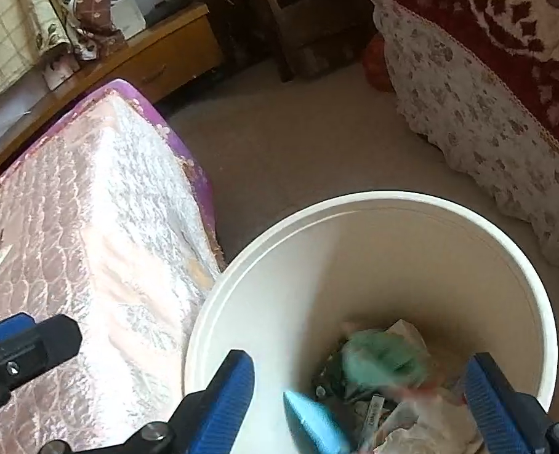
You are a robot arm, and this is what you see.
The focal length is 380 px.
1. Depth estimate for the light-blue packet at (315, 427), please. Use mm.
320
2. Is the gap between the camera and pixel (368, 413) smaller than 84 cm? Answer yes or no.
yes
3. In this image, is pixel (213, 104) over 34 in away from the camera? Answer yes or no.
yes
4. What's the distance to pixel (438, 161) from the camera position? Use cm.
81.3
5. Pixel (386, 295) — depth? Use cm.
37.8
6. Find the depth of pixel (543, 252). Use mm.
546
